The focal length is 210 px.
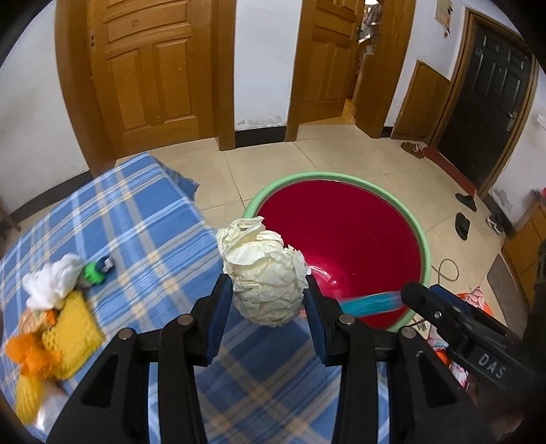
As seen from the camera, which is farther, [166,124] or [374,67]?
[374,67]

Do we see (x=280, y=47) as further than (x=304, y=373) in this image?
Yes

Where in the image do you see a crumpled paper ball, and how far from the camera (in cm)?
(264, 273), 10.8 cm

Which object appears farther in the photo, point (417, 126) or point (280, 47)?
point (417, 126)

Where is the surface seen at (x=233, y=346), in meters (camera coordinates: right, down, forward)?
(-0.028, 0.089, 0.136)

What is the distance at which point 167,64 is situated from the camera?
84.9cm

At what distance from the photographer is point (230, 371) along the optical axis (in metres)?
0.123

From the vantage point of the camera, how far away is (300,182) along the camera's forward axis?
291mm

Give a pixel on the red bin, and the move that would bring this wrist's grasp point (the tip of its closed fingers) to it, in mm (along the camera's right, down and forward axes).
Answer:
(423, 246), offset (199, -9, 89)

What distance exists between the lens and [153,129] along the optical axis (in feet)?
3.724

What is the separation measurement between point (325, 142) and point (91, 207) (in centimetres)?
151.3

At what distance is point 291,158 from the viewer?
126.4 cm

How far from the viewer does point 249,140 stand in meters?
1.277

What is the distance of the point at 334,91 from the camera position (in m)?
1.551

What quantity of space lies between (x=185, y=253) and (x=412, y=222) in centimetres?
28.4

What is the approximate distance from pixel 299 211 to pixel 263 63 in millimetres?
1039

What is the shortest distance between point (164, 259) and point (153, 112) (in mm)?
1344

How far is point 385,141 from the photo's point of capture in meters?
1.621

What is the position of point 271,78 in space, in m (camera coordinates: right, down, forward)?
(0.002, -0.845, 0.982)
